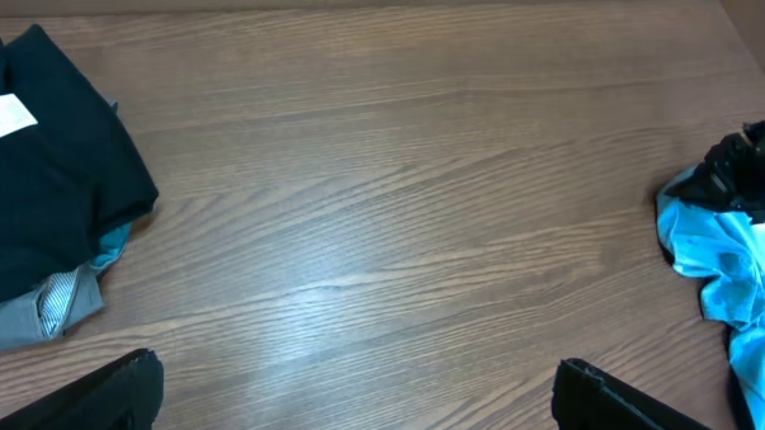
how far forward along the tool axis is the black garment at [52, 183] relative to the finger tips
[metres]
Answer:
about 0.213 metres
How far is the grey garment at [31, 320] in front of your fingers, counting only the gripper's forward direction? [metres]
Answer:
about 0.175 metres
Which direction and how far sideways to align the fingertips with the grey garment at [31, 320]? [metres]
Answer:
left 0.249 metres
What lateral correction lines the TCP up with the black garment at [52, 183]? [metres]
Answer:
left 0.228 metres
